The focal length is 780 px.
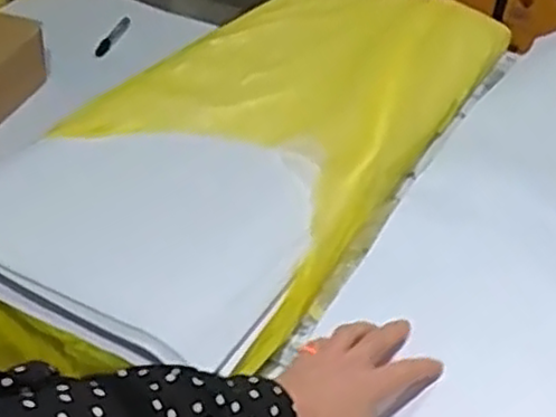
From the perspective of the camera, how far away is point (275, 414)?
0.47 meters

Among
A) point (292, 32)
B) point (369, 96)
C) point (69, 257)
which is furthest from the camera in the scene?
point (292, 32)

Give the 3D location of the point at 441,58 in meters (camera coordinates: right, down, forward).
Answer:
(0.220, -0.201, 1.078)

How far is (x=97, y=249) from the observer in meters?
0.73

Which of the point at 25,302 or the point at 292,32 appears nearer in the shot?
the point at 25,302

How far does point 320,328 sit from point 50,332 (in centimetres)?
22.5

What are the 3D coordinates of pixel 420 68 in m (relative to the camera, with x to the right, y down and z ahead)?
(0.186, -0.182, 1.043)

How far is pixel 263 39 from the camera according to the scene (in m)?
1.08

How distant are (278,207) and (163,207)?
0.11 m

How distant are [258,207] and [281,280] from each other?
89 mm

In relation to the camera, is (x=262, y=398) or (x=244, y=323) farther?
(x=244, y=323)

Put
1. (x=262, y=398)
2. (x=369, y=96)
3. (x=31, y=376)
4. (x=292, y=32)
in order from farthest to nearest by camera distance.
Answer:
(x=292, y=32), (x=369, y=96), (x=262, y=398), (x=31, y=376)

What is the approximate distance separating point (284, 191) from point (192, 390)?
360mm

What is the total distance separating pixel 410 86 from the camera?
3.275ft

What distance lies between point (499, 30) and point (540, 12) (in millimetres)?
850

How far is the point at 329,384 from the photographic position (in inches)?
21.20

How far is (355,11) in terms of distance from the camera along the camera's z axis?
1184 mm

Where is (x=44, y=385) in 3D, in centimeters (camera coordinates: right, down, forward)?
(-12.0, 9.1, 39.2)

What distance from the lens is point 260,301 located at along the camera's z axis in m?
0.68

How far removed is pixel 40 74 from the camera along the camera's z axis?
1.15m

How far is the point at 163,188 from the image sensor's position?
75.9cm

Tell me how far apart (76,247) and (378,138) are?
1.183 ft

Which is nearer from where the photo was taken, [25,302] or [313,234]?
[25,302]
